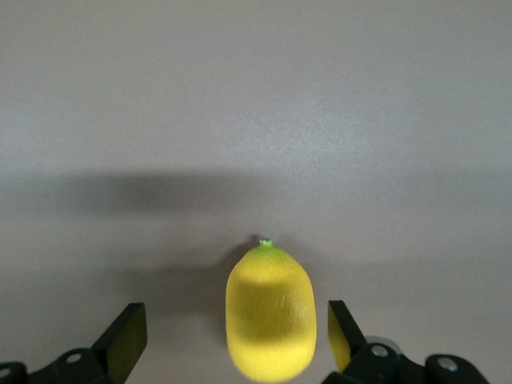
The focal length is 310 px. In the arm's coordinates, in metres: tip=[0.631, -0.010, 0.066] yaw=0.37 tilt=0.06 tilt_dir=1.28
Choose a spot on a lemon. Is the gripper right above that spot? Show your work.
Lemon: at (270, 315)
Spot straight below the gripper: (238, 286)
Offset right in the image ≈ 0.020 m
Offset up in the image ≈ -0.013 m
Image right, in the arm's axes = (cos(yaw), sin(yaw)) = (cos(0.37), sin(0.37)) = (0.932, 0.362)
Image up, in the arm's axes = (-sin(yaw), cos(yaw)) = (-0.362, 0.932)
Move = offset right · image right + offset up · image up = 0.020 · (0.932, 0.362) + (-0.013) · (-0.362, 0.932) = (0.023, -0.005) m
Target = tip + move = (0.631, -0.010) + (0.023, -0.005) = (0.654, -0.015) m
Length of the move = √(0.023² + (-0.005)²) = 0.024 m
Lined up (within 0.02 m)? 0.024 ≥ 0.02, so no
